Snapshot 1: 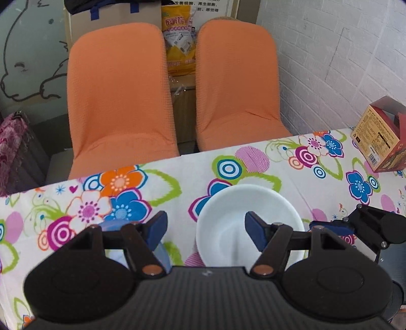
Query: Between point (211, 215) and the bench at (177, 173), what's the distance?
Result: 9.8 centimeters
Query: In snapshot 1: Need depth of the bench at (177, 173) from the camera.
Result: 26.4 centimeters
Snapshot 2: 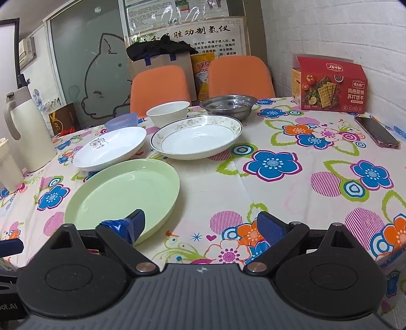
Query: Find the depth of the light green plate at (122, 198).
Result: 25.8 centimeters
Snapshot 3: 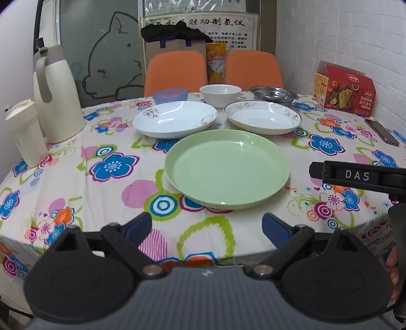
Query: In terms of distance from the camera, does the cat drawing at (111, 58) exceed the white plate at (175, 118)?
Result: Yes
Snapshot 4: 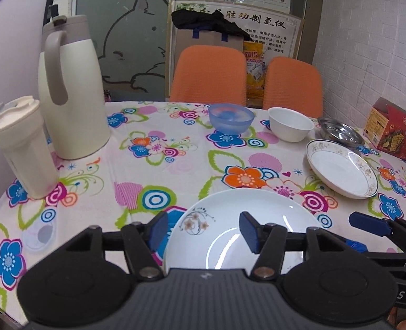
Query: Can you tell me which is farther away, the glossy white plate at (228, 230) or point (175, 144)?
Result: Point (175, 144)
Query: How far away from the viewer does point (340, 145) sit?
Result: 36.0 centimeters
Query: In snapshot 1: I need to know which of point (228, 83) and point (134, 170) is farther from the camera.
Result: Point (228, 83)
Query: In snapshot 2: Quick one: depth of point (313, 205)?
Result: 19.4 centimeters
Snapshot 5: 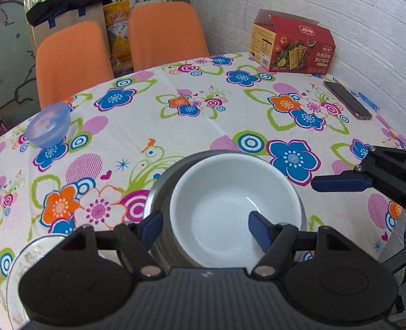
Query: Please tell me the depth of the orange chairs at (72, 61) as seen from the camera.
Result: 58.3 centimeters
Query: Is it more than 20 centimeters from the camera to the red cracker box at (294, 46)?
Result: Yes
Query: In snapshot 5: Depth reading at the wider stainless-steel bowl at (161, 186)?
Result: 17.5 centimeters
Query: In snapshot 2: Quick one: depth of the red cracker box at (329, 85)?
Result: 40.0 centimeters
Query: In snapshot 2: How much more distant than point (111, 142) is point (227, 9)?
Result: 60.7 centimeters
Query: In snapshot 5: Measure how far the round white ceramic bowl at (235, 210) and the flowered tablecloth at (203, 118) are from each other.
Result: 16.9 centimeters
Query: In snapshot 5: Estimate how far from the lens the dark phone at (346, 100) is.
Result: 36.5 centimeters
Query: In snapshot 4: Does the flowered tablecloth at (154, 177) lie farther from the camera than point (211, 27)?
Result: No
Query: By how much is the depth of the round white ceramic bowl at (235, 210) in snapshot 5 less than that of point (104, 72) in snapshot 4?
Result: 112.1 centimeters
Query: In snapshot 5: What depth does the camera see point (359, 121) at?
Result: 33.3 centimeters
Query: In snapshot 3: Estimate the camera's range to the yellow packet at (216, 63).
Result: 123.4 centimeters
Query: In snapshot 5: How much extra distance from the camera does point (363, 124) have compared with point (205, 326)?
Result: 29.0 centimeters
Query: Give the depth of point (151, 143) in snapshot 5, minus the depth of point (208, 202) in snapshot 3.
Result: 6.5 centimeters
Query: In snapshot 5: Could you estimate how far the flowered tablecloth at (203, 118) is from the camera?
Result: 30.5 centimeters
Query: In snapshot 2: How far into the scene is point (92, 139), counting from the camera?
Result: 52.2 centimeters
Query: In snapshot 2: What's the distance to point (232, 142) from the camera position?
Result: 30.0 centimeters
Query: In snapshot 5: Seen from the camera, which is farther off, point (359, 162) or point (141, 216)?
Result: Point (359, 162)
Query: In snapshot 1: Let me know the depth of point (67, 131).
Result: 103.0 centimeters
